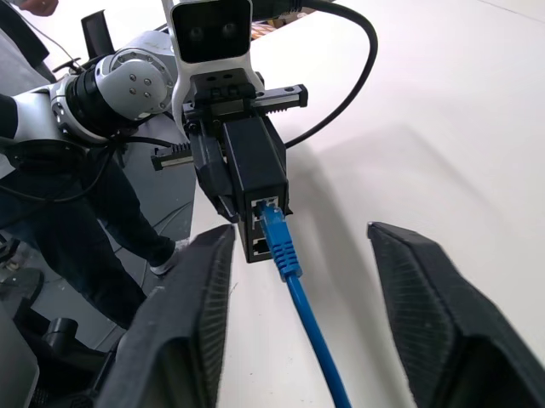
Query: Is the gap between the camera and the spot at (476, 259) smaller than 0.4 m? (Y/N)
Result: Y.
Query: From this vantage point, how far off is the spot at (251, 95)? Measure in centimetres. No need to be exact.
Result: 19 cm.
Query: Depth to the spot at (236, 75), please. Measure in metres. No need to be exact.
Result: 0.18 m.
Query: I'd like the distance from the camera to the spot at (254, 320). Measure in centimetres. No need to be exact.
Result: 22 cm.
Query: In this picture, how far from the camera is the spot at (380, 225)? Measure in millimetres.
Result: 100 mm.
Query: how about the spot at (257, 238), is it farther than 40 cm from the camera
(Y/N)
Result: N.
